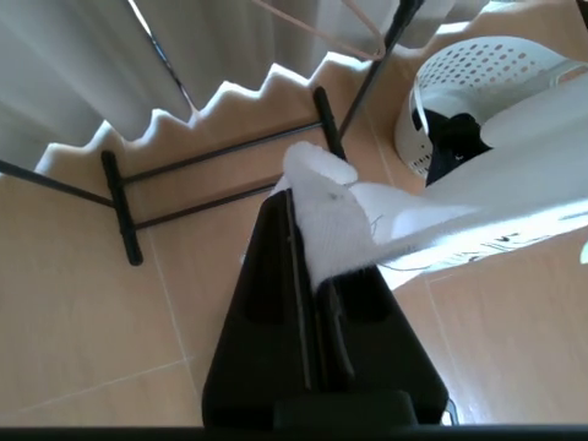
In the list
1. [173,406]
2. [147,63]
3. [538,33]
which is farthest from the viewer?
[538,33]

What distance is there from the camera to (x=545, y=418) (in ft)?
4.260

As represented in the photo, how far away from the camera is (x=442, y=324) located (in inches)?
52.32

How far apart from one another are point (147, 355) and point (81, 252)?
40.6 cm

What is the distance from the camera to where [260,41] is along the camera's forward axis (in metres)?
1.061

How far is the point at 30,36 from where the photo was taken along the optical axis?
70.8 centimetres

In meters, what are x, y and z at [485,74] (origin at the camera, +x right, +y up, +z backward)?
(0.580, 0.446, -1.256)

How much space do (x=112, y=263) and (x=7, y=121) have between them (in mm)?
524

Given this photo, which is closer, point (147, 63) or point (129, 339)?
point (147, 63)

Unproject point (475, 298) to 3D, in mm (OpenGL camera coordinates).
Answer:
(588, -251, -1343)

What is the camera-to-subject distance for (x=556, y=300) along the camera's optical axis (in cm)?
135.3

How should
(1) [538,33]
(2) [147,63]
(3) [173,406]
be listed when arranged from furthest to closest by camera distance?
(1) [538,33], (3) [173,406], (2) [147,63]

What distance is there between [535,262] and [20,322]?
67.16 inches

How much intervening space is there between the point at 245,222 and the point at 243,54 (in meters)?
0.524

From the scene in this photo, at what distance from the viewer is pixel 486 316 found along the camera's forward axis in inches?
52.64

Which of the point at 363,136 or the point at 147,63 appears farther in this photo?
the point at 363,136

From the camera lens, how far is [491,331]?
1.332 metres

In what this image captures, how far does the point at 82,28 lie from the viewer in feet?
2.603

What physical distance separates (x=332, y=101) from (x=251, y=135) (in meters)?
0.303

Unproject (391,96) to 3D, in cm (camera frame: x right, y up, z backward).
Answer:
(33.3, 43.0, -141.0)

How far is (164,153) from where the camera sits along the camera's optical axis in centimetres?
135.1

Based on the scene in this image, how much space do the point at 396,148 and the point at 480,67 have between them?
0.336 m

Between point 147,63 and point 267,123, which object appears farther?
point 267,123
